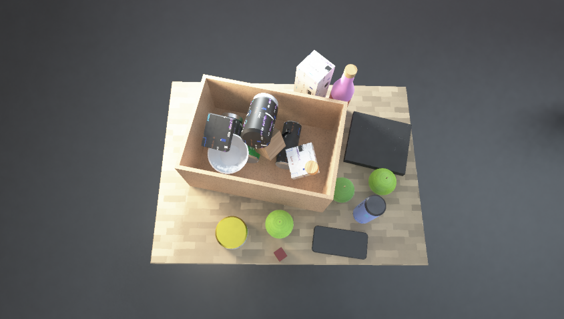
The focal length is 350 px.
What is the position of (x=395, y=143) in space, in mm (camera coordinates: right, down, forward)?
(332, -48, 1021)

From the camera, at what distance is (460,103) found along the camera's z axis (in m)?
2.065

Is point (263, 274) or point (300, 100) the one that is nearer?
point (300, 100)

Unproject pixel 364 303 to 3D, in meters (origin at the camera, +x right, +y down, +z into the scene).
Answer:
(0.399, 0.699, 1.694)

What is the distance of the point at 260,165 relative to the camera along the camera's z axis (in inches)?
39.53

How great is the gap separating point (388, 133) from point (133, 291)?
1409 mm

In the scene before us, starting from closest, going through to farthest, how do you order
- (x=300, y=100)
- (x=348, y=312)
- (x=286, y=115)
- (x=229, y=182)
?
(x=229, y=182) → (x=300, y=100) → (x=286, y=115) → (x=348, y=312)

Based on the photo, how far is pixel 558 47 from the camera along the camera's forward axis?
2.221m

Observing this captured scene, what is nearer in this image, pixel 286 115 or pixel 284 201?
pixel 284 201

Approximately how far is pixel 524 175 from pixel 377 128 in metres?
1.403

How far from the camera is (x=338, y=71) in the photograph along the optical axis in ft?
6.913

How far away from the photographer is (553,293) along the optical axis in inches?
68.49

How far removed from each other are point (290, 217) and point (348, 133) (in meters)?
0.321

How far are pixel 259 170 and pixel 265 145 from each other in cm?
16.1

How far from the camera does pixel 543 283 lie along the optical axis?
1.753m

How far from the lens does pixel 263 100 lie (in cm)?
87.4

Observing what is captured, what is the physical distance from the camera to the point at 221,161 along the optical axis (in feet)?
3.100

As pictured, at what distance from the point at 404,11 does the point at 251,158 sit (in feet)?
6.083

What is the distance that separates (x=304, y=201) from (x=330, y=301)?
1008 millimetres

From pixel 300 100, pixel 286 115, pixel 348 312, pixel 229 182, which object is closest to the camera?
pixel 229 182

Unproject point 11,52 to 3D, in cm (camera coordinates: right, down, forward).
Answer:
(-160.8, -63.7, 206.9)

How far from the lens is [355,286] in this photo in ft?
5.632
